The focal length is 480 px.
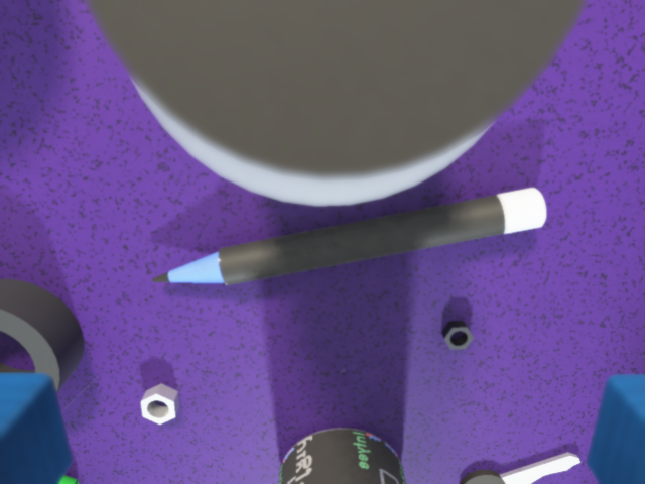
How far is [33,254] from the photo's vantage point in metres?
0.17

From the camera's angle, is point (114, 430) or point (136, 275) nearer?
point (136, 275)

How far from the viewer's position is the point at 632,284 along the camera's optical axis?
0.18m

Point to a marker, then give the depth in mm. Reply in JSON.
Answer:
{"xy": [367, 239], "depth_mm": 159}

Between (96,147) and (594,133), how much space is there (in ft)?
0.54

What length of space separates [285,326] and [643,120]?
14.2cm

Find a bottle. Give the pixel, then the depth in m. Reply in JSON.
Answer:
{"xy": [332, 83], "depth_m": 0.029}

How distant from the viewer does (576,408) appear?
201 millimetres

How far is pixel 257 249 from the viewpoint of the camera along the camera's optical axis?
0.533 ft

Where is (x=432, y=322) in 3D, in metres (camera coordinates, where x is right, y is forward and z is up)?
(0.042, 0.185, -0.031)

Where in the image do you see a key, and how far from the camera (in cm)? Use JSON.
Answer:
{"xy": [523, 472], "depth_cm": 21.0}

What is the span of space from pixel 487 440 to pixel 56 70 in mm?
214

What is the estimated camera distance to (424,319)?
7.27 inches

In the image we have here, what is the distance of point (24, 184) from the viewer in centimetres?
16.5

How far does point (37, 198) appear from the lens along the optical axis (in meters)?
0.17

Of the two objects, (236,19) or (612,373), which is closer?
(236,19)

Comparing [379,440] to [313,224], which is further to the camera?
[379,440]

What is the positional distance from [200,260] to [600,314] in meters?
0.15

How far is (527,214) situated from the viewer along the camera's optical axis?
0.510ft

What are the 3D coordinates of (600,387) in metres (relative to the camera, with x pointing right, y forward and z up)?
(0.113, 0.197, -0.059)

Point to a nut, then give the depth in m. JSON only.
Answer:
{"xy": [460, 341], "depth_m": 0.186}
